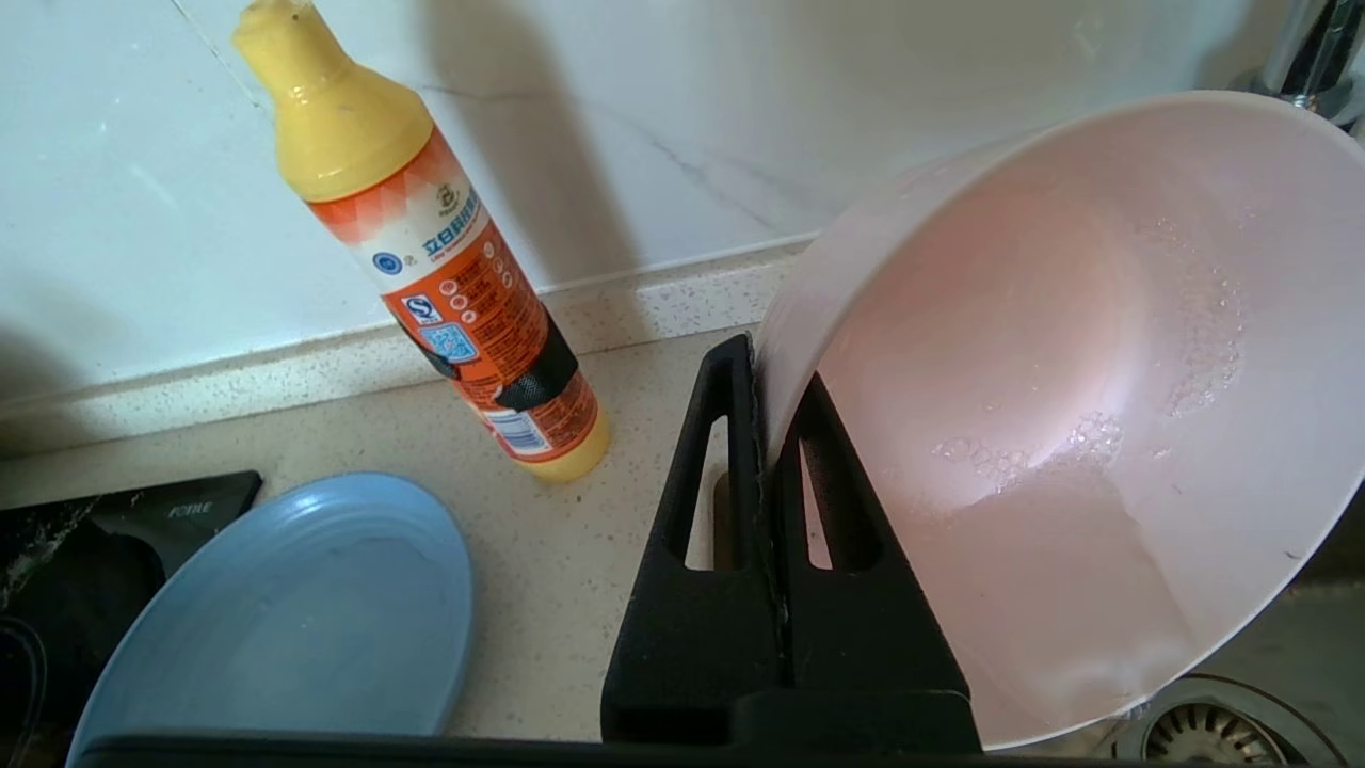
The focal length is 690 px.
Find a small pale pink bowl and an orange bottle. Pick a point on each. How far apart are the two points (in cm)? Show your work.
Small pale pink bowl: at (1066, 406), depth ≈ 18.1 cm
Orange bottle: at (448, 266), depth ≈ 27.4 cm
Gap across the image ≈ 20.2 cm
Depth gap = 27.4 - 18.1 = 9.3 cm
Distance = sqrt(gap across the image^2 + depth gap^2) = sqrt(20.2^2 + 9.3^2) = 22.2 cm
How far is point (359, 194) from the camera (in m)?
0.243
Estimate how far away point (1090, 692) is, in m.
0.157
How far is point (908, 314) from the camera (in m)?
0.165
